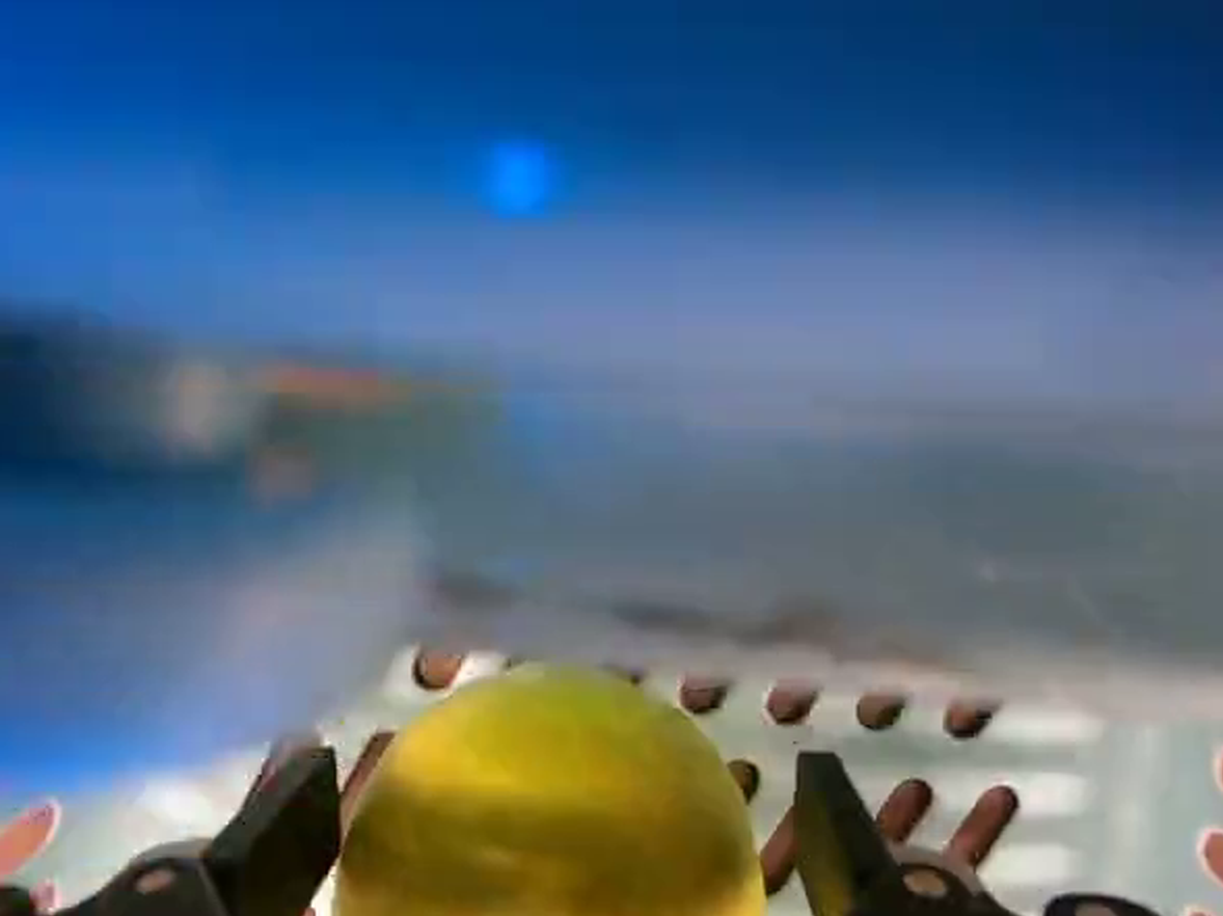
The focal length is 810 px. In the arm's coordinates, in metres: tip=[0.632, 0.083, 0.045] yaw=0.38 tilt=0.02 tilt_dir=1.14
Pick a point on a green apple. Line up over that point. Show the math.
Green apple: pixel (547, 838)
Where the gripper would land: (571, 765)
Error right in the picture ≈ -0.002 m
Error up in the picture ≈ 0.002 m
Picture right, in the arm's axes = (cos(yaw), sin(yaw)) = (cos(0.38), sin(0.38)) = (0.929, 0.371)
Picture up, in the arm's axes = (-sin(yaw), cos(yaw)) = (-0.371, 0.929)
Move = error right * picture right + error up * picture up = -0.002 * (0.929, 0.371) + 0.002 * (-0.371, 0.929) = (-0.003, 0.001) m
Target = tip + move = (0.632, 0.083) + (-0.003, 0.001) = (0.629, 0.084) m
Length of the move = sqrt((-0.003)^2 + 0.001^2) = 0.003 m
Already lined up (within 0.02 m)? 0.003 < 0.02, so yes
